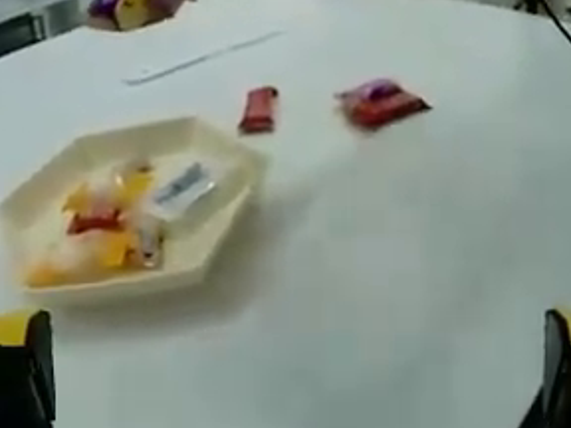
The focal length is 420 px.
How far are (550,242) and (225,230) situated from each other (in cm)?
22.7

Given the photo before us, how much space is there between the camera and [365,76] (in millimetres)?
509

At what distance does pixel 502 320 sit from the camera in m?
0.22

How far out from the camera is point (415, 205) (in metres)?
0.31

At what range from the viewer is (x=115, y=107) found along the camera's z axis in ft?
1.64

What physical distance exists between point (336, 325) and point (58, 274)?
18.0 centimetres

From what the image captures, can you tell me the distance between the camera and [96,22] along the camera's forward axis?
0.22 m

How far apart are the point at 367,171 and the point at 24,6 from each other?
2.47m

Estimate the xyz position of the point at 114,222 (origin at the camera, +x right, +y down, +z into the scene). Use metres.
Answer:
(-0.126, 0.010, 0.292)

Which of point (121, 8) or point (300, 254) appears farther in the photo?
point (300, 254)

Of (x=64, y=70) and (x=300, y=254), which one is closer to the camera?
(x=300, y=254)

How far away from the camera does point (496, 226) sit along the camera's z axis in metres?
0.28

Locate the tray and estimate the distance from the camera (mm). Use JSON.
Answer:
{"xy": [123, 286], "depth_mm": 238}

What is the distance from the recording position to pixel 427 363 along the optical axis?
0.679ft

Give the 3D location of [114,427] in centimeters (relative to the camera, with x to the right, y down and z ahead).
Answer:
(-8.8, 11.5, 18.7)

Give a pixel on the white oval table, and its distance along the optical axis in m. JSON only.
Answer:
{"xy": [421, 262], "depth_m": 0.265}

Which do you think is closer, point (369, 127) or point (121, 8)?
point (121, 8)

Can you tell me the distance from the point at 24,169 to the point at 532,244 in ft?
1.59

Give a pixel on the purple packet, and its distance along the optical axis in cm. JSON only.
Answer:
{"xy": [165, 4], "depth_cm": 22.0}

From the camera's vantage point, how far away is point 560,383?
77 mm
